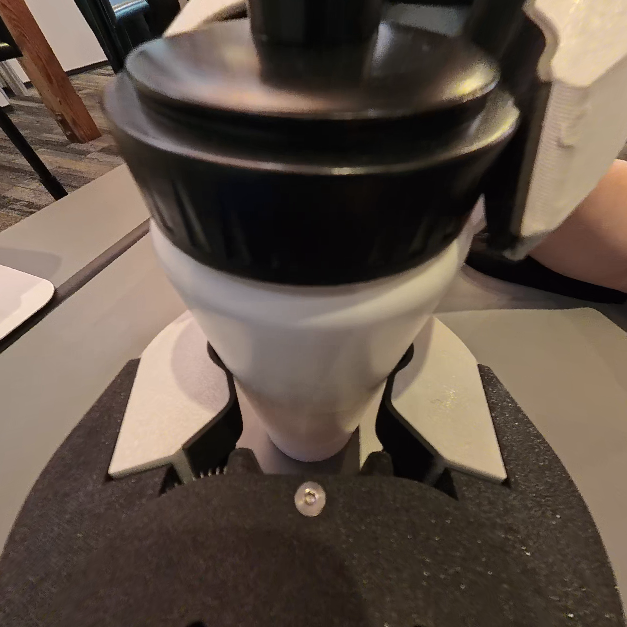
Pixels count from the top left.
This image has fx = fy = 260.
> distance from camera to the point at (505, 571), in cm?
Approximately 4.1cm.
> Estimate the extra distance from the camera to the point at (35, 235) compared with the point at (600, 333). (Unit: cm)
Approximately 8.1cm.
> What distance is the point at (91, 229) from the camera at, in cm?
Approximately 35.1cm.
> what is distance of the point at (484, 198) to the camera
(Unit: cm)
Approximately 4.9cm.
> Please estimate how far the point at (505, 571) lies from the point at (484, 198). (Unit: cm)
Approximately 6.2cm.
